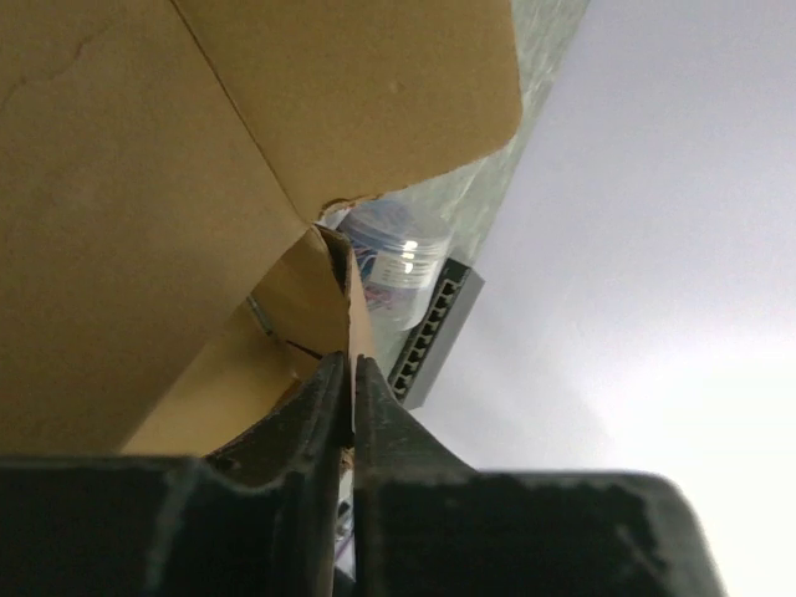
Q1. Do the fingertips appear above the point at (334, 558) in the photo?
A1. yes

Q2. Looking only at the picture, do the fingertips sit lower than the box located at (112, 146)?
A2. yes

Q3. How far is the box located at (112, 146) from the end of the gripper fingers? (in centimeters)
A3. 8.1cm

